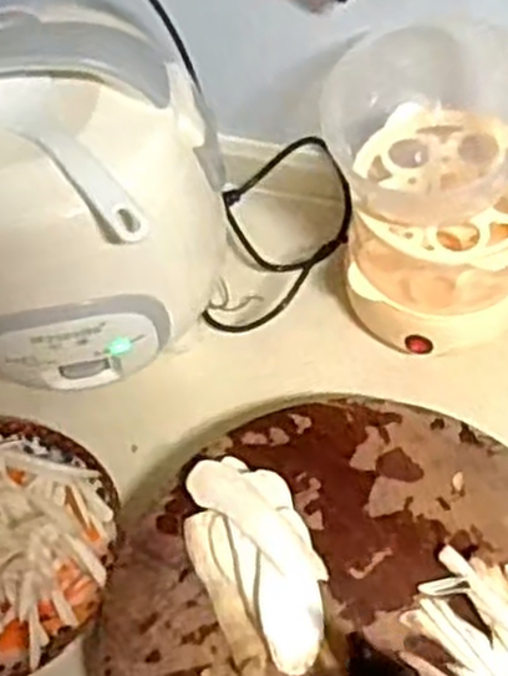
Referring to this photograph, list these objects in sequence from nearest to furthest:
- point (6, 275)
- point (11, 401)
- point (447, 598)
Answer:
1. point (447, 598)
2. point (6, 275)
3. point (11, 401)

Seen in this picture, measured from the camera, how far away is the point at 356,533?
603 mm

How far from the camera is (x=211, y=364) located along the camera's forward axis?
29.84 inches

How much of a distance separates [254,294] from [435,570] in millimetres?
289

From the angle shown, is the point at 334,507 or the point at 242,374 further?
the point at 242,374

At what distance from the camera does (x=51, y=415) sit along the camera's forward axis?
748mm

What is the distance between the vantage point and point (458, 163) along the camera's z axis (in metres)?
0.680

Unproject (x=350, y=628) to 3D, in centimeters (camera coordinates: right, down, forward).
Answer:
(6.1, 18.4, 56.8)

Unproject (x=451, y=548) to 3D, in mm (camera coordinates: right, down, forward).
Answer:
(128, 137, 581)

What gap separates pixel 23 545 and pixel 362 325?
31.3cm

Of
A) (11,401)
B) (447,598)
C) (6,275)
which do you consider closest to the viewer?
(447,598)

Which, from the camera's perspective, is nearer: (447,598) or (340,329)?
(447,598)

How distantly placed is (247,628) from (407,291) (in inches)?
11.08

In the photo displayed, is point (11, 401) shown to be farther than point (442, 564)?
Yes

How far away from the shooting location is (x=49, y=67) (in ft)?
2.072

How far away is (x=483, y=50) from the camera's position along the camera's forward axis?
0.661 metres

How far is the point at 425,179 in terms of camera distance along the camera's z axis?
66.7 centimetres

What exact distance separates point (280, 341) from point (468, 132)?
0.732 feet

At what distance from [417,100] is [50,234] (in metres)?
0.278

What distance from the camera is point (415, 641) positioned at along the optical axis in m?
0.560

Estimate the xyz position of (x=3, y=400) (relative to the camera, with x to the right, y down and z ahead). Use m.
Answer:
(-0.197, 0.051, 0.752)

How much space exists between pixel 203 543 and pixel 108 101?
0.289 meters

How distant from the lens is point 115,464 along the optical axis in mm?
701
